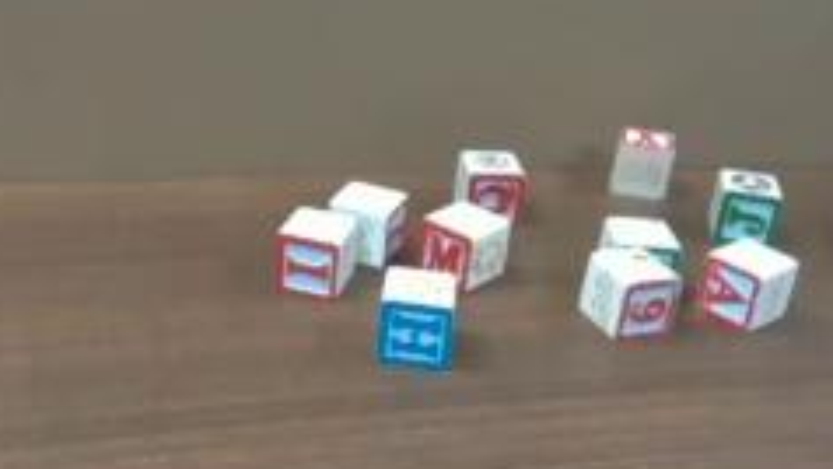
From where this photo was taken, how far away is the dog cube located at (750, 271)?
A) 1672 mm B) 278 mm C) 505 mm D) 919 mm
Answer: C) 505 mm
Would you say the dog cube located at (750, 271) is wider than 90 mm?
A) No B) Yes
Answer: A) No
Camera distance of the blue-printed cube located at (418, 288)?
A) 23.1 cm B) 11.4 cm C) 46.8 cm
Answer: C) 46.8 cm
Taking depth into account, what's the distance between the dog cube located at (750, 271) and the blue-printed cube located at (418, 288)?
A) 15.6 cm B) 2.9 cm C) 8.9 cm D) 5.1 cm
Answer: A) 15.6 cm
